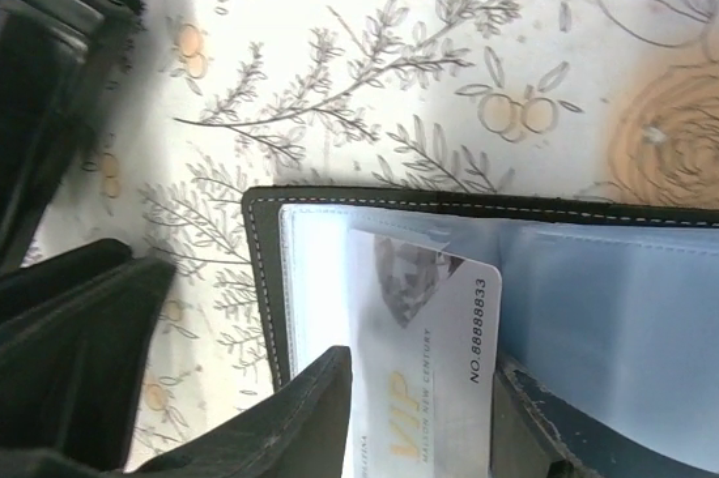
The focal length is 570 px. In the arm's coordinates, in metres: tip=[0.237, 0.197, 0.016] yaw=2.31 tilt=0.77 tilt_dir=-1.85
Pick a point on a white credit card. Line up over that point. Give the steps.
White credit card: at (424, 293)
Going straight down, the gripper lands at: (416, 361)
Offset right in the picture ≈ 0.005 m
Offset up in the picture ≈ 0.020 m
Picture right, in the arm's axes = (cos(yaw), sin(yaw)) = (cos(2.31), sin(2.31)) = (-0.674, 0.739)
Picture up, in the arm's axes = (-sin(yaw), cos(yaw)) = (-0.739, -0.674)
Move = offset right * picture right + offset up * picture up = 0.005 * (-0.674, 0.739) + 0.020 * (-0.739, -0.674) = (-0.018, -0.010) m
Target = tip + move = (0.237, 0.197) + (-0.018, -0.010) = (0.219, 0.187) m
Distance to move = sqrt((-0.018)^2 + (-0.010)^2) = 0.021 m
Lined up before the move (within 0.02 m)? 0.021 >= 0.02, so no
